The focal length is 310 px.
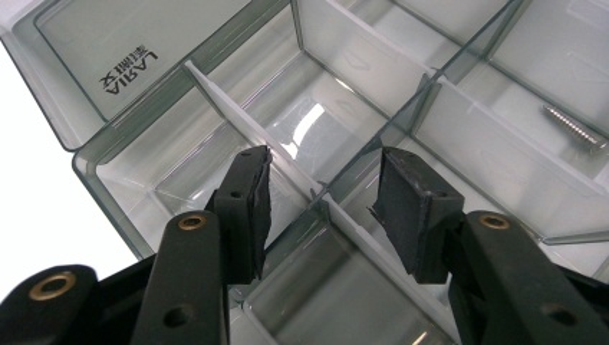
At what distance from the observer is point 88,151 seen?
3.85 inches

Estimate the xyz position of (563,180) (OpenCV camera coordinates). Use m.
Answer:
(0.069, 0.002, 0.082)

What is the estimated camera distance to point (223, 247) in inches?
2.64

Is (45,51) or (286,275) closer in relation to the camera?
(286,275)

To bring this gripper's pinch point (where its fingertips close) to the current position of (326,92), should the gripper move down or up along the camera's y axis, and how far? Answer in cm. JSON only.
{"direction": "up", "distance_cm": 3.8}

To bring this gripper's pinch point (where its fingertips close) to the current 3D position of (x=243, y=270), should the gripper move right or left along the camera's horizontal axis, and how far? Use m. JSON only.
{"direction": "left", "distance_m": 0.025}

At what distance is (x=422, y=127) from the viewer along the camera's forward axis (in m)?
0.12

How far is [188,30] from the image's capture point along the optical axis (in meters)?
0.16

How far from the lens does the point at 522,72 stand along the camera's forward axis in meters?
0.12

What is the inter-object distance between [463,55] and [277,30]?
0.09 meters

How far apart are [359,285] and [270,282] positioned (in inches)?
1.32

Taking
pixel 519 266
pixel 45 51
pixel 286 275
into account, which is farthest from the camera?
pixel 45 51

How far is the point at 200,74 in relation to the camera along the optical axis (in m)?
0.10

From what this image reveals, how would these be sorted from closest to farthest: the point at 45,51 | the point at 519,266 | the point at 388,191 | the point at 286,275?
the point at 519,266
the point at 388,191
the point at 286,275
the point at 45,51

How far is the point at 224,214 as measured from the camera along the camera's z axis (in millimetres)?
73

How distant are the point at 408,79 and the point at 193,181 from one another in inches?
3.74

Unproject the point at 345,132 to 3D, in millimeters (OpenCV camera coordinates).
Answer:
(18, -17, 133)

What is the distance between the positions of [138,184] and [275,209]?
6.3 cm

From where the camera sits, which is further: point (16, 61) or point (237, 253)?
point (16, 61)

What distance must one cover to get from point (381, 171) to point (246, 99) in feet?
0.25

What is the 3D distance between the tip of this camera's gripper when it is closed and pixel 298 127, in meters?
0.04

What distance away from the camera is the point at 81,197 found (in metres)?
0.14

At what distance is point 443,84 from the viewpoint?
90 millimetres

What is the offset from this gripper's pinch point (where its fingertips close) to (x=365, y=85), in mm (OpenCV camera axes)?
(15, -37, 16)

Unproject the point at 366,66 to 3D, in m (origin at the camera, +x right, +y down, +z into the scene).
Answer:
(0.023, -0.039, 0.116)

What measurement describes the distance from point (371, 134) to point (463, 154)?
0.121 feet

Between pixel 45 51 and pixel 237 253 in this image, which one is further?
pixel 45 51
